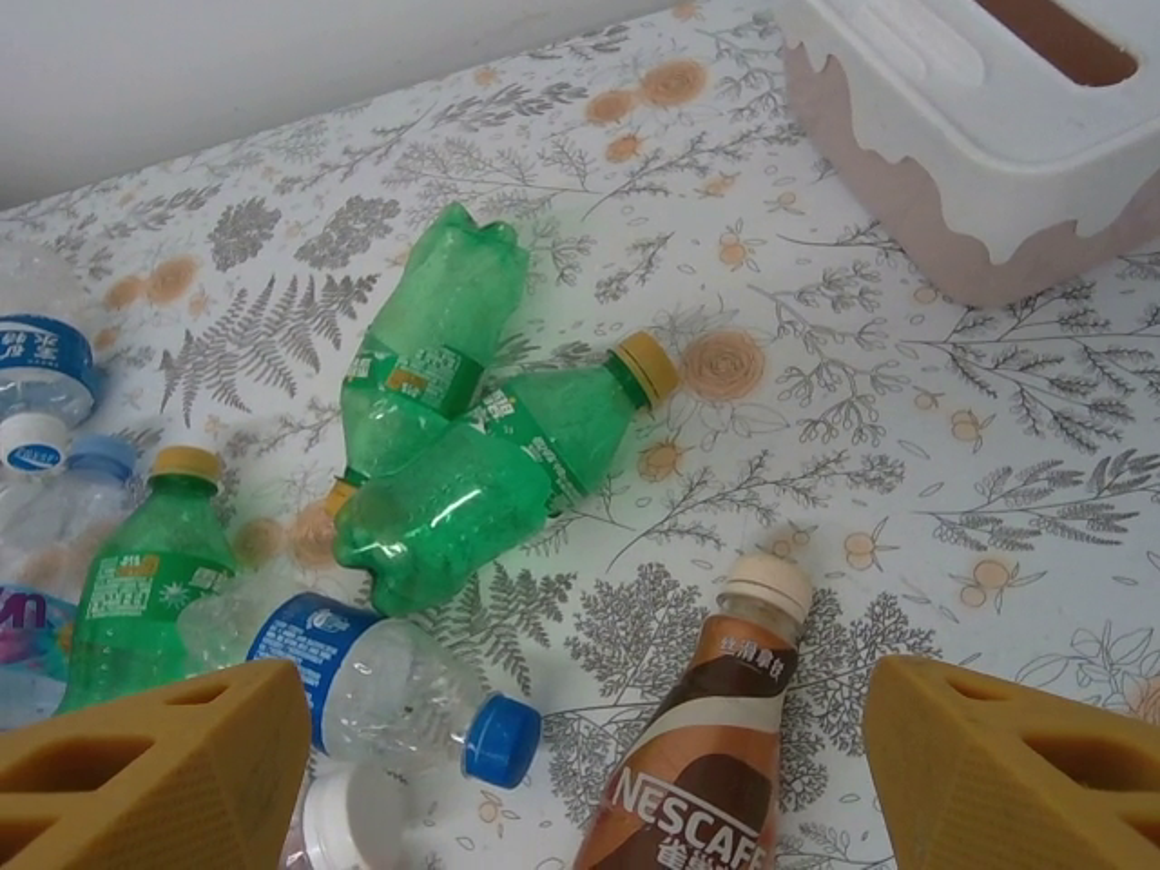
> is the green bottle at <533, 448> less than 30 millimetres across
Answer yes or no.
No
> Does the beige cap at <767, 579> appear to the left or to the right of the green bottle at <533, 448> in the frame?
Right
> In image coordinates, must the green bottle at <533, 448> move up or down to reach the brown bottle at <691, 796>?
Down
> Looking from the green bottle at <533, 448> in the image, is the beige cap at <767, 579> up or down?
Down
